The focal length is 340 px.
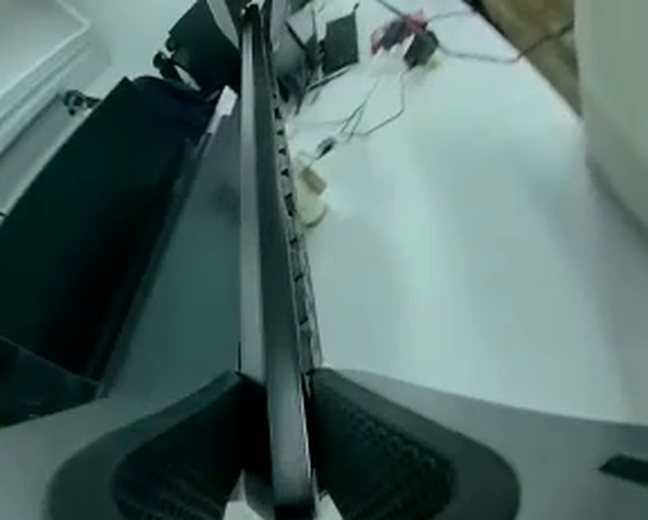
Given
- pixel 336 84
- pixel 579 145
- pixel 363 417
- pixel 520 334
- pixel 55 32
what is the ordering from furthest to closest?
pixel 55 32
pixel 336 84
pixel 579 145
pixel 520 334
pixel 363 417

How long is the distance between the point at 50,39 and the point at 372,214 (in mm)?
4467

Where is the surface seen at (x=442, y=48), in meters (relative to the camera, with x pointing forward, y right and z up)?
(0.742, 0.312, 0.512)

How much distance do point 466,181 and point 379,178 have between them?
0.593 ft

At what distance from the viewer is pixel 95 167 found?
514 millimetres

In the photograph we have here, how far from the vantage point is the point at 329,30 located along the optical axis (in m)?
1.19

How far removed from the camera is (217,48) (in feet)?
3.10

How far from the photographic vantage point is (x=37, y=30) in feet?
8.04

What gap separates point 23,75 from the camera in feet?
7.77

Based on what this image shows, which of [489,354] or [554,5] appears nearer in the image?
[489,354]

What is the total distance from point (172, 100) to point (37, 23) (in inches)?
129.31

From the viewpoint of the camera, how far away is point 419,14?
2.900 feet

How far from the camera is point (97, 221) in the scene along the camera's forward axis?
0.50 metres

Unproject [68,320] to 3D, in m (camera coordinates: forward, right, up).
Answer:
(0.424, -0.373, -0.104)

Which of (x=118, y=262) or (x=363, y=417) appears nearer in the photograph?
(x=363, y=417)

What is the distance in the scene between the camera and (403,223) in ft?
1.88

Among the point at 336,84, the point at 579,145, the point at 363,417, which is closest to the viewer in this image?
the point at 363,417

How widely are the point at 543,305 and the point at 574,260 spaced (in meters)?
0.07

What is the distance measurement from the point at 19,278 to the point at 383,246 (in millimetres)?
564

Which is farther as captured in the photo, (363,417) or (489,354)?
(489,354)

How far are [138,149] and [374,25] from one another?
0.89 m

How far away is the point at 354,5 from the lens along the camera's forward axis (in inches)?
46.42

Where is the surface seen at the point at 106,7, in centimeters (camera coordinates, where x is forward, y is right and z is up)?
(285.4, -253.3, 299.0)
